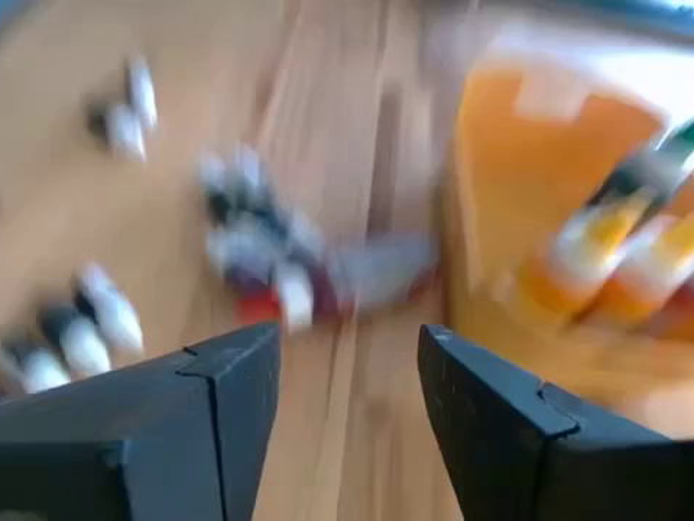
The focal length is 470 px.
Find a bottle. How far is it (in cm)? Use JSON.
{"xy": [564, 274], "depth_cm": 20.5}
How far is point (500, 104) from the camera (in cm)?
33.6
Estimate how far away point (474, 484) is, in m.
0.079
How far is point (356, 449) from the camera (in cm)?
23.6
